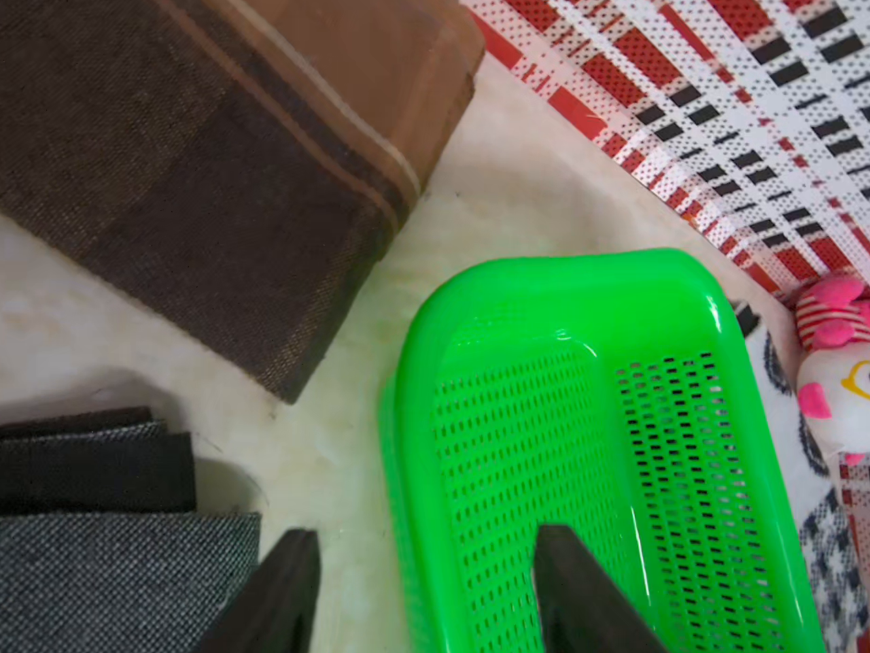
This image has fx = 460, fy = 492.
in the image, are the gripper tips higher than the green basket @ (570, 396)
No.
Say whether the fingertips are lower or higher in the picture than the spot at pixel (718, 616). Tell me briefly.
The fingertips are higher in the picture.
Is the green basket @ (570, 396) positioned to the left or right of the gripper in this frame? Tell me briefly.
Should be right.
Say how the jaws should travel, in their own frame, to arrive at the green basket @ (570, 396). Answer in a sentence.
Go 11.1 cm to the right, 13.4 cm down and 21.2 cm forward.
